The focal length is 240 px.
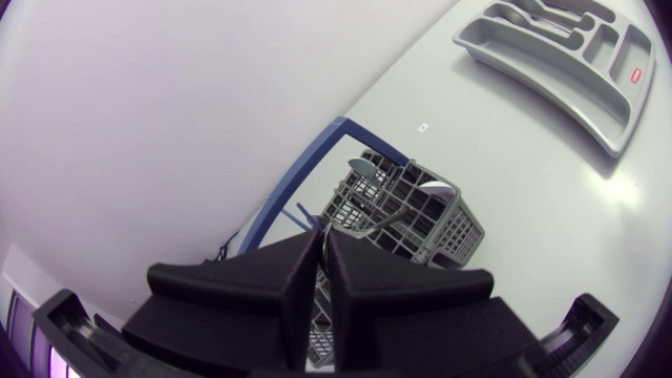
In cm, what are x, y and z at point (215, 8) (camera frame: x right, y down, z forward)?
(-26.3, -38.7, 42.5)

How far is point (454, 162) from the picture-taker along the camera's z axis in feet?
1.04

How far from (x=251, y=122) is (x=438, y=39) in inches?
21.20

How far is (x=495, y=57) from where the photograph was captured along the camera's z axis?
0.26 metres

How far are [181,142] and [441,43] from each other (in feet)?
2.45

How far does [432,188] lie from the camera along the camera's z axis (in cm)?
17.6

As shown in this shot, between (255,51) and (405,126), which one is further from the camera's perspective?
(255,51)

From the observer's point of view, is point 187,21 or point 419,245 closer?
point 419,245

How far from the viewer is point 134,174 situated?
0.62m

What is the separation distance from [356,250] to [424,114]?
40.1 centimetres

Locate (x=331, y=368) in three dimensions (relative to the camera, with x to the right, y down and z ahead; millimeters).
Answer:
(8, 305, 277)

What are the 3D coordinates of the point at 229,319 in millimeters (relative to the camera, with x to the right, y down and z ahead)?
(-18, 27, 35)

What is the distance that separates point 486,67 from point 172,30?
0.70 m

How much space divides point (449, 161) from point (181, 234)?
94.9 cm

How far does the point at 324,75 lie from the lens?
584mm

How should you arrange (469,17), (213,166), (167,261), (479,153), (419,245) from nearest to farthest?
(419,245) → (479,153) → (469,17) → (213,166) → (167,261)

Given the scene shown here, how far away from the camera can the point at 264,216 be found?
18.5 centimetres

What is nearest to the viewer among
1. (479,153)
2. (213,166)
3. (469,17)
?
(479,153)

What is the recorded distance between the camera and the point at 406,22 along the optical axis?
52.7 cm

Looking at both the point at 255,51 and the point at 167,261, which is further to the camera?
the point at 167,261

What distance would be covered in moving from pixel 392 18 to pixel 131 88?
737mm

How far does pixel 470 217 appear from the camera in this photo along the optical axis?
0.20 m

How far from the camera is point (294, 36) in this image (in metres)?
0.51
